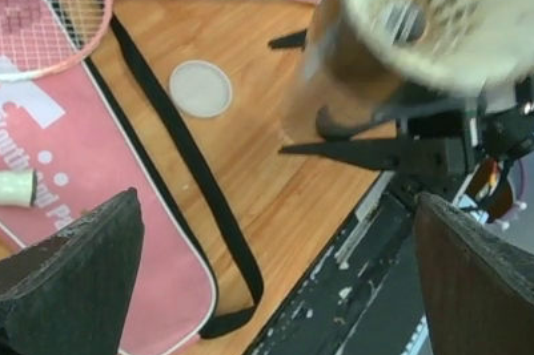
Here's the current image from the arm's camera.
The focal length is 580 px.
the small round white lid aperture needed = 6.7 centimetres
